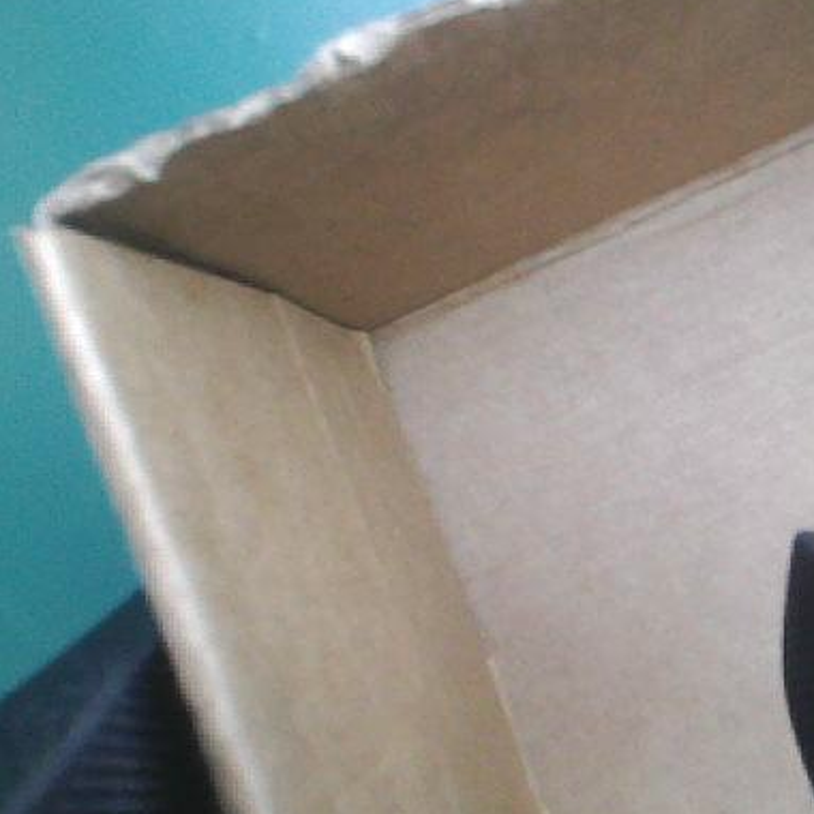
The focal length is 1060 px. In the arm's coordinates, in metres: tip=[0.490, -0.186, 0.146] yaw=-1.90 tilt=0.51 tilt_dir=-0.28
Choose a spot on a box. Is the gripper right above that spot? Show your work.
Box: pixel (761, 217)
Going straight down, the gripper lands at: (527, 569)
Gap right in the picture ≈ 0.045 m
Gap up in the picture ≈ 0.063 m
Picture right, in the arm's axes = (cos(yaw), sin(yaw)) = (cos(-1.90), sin(-1.90)) = (-0.323, -0.946)
Picture up, in the arm's axes = (-sin(yaw), cos(yaw)) = (0.946, -0.323)
Move = gap right × picture right + gap up × picture up = 0.045 × (-0.323, -0.946) + 0.063 × (0.946, -0.323) = (0.045, -0.063) m
New position = tip + move = (0.490, -0.186) + (0.045, -0.063) = (0.535, -0.249) m
Distance to move = √(0.045² + (-0.063)²) = 0.077 m
Lined up (within 0.02 m)? 0.077 ≥ 0.02, so no
